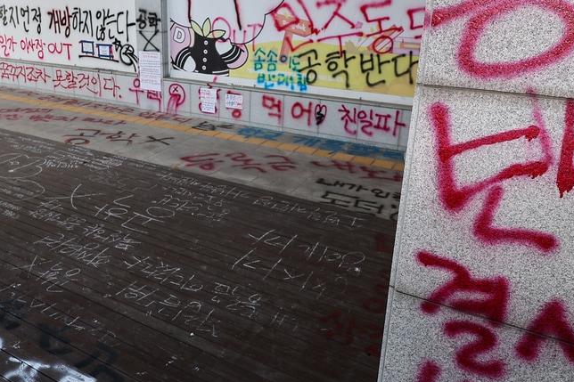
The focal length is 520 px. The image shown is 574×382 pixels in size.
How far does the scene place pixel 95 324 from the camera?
4.38m

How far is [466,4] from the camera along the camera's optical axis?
189 cm

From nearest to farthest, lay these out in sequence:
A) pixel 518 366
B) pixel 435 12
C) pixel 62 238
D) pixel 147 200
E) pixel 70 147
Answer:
1. pixel 435 12
2. pixel 518 366
3. pixel 62 238
4. pixel 147 200
5. pixel 70 147

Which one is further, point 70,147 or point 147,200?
point 70,147

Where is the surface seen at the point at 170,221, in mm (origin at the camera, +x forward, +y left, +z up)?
(6324, 1456, -355)

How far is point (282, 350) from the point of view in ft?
14.4

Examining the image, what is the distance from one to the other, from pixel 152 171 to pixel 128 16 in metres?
4.86

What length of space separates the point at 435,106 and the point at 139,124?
29.4ft

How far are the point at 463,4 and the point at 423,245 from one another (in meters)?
0.94

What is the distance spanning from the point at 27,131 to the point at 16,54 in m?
4.71

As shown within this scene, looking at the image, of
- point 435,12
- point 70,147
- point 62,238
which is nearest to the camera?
point 435,12

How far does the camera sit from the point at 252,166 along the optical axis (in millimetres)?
8262

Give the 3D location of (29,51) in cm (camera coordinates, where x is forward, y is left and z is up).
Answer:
(1247, 668, 362)

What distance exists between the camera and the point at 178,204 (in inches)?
267

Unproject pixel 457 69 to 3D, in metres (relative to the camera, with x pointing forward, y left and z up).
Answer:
(1.97, -0.60, 0.45)

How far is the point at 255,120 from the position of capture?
33.8 ft

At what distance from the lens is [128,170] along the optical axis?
25.6 feet

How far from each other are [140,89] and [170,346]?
26.8 ft

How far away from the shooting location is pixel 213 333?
446cm

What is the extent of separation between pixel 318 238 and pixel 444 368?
376cm

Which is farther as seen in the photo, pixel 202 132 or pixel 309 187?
pixel 202 132

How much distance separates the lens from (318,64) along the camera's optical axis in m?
9.50
